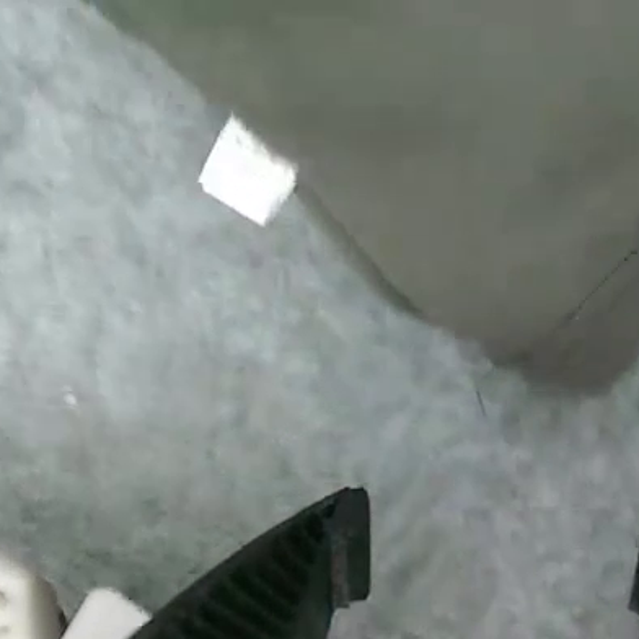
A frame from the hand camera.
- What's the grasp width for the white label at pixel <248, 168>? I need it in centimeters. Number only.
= 1.7
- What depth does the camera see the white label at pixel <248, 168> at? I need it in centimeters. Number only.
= 14.7
